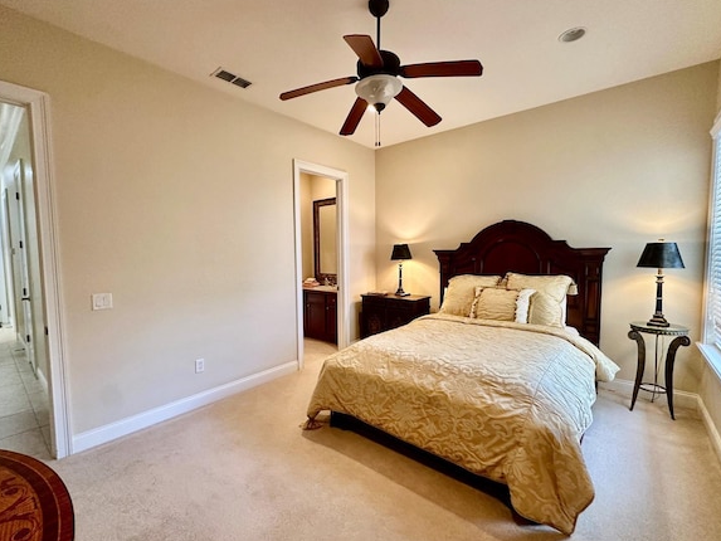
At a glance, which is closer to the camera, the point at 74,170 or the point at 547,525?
the point at 547,525

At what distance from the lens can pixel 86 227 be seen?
2.37 m

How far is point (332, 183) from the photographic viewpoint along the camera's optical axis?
5.58 meters

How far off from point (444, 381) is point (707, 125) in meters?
3.11

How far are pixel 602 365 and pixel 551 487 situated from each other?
4.87ft

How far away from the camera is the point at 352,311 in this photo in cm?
475

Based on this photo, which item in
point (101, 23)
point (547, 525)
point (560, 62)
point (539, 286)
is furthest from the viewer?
point (539, 286)

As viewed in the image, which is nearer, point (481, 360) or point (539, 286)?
point (481, 360)

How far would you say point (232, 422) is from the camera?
9.09ft

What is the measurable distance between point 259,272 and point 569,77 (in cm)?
339

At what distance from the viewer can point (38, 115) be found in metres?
2.15

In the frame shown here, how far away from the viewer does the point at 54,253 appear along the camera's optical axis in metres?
2.23

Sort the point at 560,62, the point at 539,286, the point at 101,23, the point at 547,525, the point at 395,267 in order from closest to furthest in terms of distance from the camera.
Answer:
the point at 547,525 → the point at 101,23 → the point at 560,62 → the point at 539,286 → the point at 395,267

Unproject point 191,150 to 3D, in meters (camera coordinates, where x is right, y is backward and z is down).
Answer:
(-1.47, -2.93, -1.04)

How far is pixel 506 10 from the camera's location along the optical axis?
216 cm

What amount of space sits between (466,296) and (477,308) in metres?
0.23

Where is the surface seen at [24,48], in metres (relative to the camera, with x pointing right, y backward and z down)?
(-2.10, -2.10, -1.39)

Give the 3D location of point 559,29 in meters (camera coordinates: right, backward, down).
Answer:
(1.35, -2.35, -1.64)

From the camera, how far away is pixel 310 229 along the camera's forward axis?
235 inches

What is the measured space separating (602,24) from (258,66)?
2465 millimetres

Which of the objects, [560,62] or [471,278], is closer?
[560,62]

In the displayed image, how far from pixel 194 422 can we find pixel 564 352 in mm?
2927

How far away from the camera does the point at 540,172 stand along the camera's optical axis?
368cm
